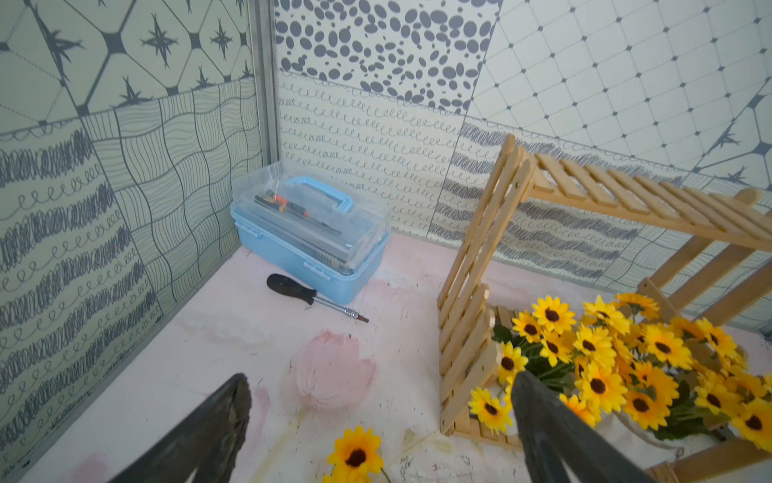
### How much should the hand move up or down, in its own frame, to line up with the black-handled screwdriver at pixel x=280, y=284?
The gripper should go 17.9 centimetres down.

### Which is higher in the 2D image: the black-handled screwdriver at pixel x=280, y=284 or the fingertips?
The black-handled screwdriver at pixel x=280, y=284 is higher in the 2D image.

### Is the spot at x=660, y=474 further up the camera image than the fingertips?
No.

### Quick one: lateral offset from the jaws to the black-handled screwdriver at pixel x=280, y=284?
Just about 16.5 centimetres left.

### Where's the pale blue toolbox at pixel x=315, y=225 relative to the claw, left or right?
Left, that's it.

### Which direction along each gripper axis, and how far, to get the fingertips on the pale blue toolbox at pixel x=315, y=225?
Move the gripper 11.1 centimetres left, 10.5 centimetres down and 35.5 centimetres forward.

